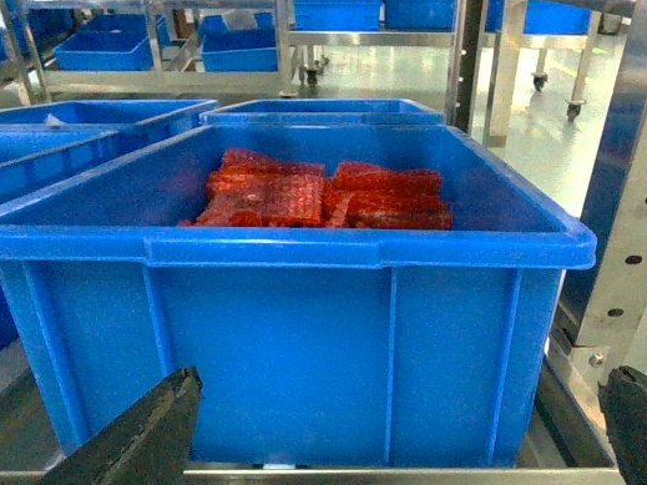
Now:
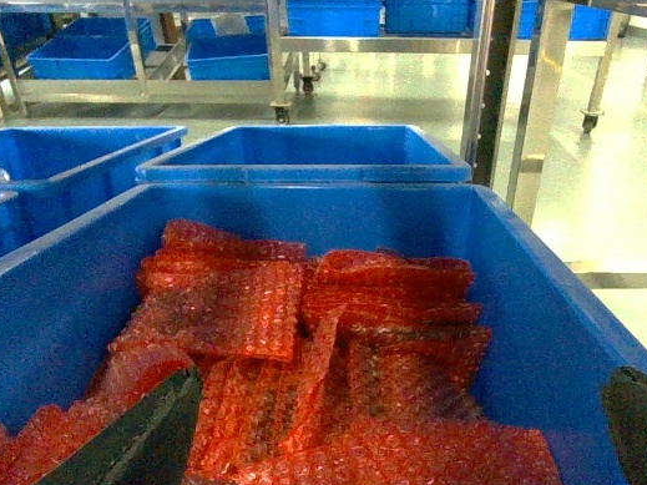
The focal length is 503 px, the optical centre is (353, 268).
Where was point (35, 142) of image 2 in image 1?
[91, 113]
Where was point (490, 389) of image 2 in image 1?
hidden
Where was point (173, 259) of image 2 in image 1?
[232, 173]
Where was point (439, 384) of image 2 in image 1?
hidden
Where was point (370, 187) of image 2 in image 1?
[370, 127]
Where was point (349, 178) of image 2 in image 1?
[355, 121]
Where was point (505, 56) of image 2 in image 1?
[477, 38]
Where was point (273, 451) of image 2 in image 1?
hidden
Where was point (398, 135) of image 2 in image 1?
[393, 107]
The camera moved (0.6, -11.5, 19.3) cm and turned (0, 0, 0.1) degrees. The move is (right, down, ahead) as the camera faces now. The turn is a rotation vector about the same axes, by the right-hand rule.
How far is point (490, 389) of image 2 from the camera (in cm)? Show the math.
Same point in image 1: hidden, so can't triangulate
Estimated depth ≈ 38.5 cm
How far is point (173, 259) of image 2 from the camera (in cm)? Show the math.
Same point in image 1: (232, 173)
Lens distortion: small
Corrected for the turn = (232, 173) rotated by (0, 0, -0.1) degrees = (232, 173)
Parallax in y = 173 − 259 = -86 px
Pixels from centre = 173 − 268 = -95 px
Depth = (focal length × move down − pixels from centre × move ahead) ÷ parallax = (503 × (-11.5) − (-95) × 19.3) ÷ (-86) = (-5784.5 − (-1833.5)) ÷ (-86) = -3951 ÷ (-86) = 45.9 cm
